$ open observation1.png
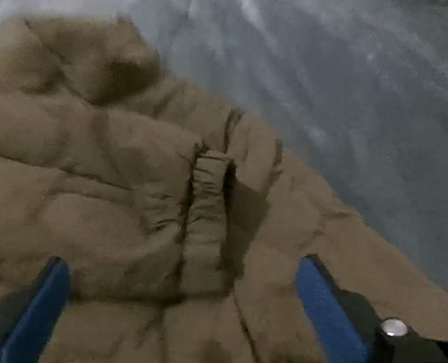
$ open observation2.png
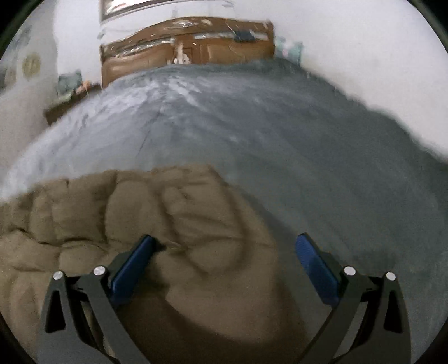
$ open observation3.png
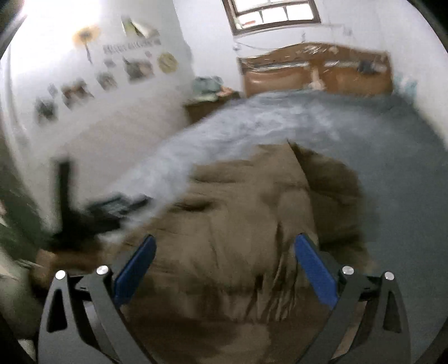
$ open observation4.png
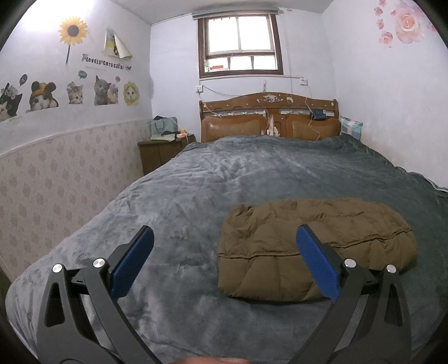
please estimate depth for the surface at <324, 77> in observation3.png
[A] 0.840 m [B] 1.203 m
B
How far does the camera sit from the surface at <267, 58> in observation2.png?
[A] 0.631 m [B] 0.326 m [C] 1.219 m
C
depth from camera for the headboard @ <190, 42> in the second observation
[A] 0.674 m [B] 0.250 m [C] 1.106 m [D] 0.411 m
C
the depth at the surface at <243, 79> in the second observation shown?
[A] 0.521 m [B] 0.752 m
B
